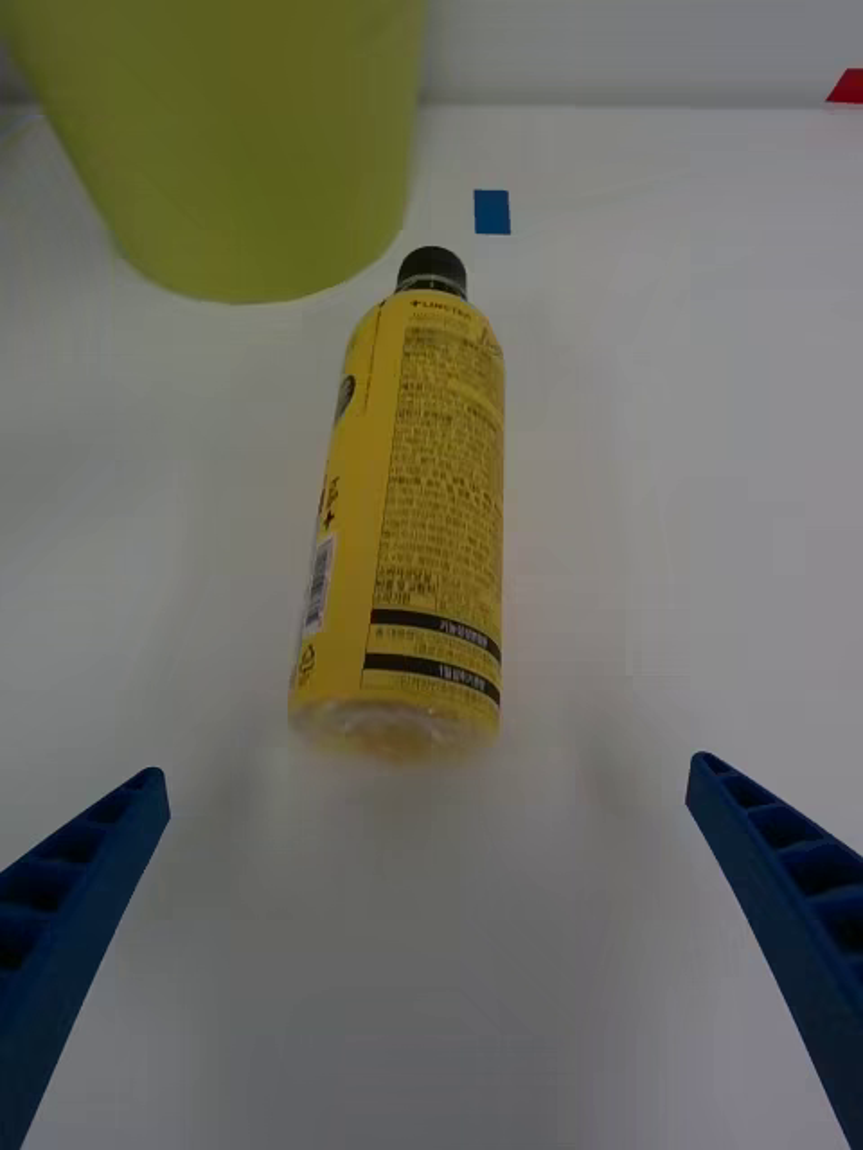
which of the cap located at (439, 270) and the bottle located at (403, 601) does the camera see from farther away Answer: cap
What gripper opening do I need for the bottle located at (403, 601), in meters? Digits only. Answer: 0.06
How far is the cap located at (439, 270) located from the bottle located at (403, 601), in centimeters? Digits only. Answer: 16
